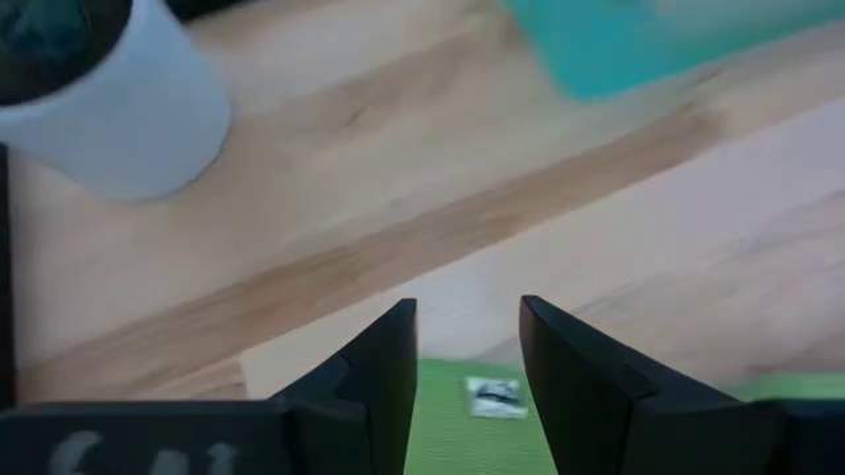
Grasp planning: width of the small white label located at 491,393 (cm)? 1.5
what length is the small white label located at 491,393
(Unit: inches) 0.8
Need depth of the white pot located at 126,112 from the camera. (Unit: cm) 17.8
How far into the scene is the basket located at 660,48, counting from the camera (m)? 0.224
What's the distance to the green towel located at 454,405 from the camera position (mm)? 171
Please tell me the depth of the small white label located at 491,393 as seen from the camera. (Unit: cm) 17.2
